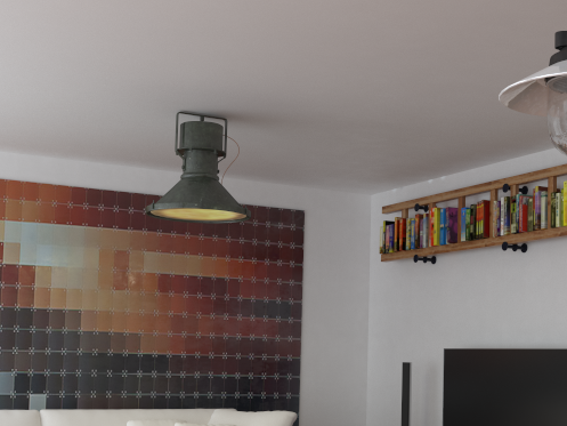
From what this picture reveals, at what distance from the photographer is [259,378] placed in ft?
24.6

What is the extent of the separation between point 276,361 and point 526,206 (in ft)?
7.88

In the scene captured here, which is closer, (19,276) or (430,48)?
(430,48)

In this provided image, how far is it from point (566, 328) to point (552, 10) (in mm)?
2620

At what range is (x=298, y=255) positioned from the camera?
7.77m

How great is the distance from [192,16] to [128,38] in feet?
1.40

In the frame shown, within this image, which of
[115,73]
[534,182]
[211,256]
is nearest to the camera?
[115,73]

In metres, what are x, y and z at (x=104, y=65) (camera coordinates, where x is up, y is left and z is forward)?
(0.68, 0.83, 4.80)

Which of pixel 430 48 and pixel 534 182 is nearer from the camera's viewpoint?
pixel 430 48

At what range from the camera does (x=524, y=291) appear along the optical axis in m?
6.31

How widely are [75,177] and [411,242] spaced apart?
7.86 ft

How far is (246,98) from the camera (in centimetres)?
530

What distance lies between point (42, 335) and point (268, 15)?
3.60 metres

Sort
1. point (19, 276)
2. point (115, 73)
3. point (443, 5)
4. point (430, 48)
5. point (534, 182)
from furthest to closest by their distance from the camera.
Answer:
1. point (19, 276)
2. point (534, 182)
3. point (115, 73)
4. point (430, 48)
5. point (443, 5)

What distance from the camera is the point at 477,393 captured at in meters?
6.33

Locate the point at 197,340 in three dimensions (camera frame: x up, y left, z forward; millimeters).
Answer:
(-929, 620, 7329)

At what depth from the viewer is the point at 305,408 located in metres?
7.66

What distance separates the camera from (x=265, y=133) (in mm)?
6067

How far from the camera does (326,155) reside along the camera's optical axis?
667cm

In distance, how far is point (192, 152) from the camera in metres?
5.54

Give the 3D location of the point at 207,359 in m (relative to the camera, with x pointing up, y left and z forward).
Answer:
(-1.06, 0.56, 7.34)

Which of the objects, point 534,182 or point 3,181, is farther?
point 3,181

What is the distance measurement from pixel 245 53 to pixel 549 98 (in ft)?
8.25
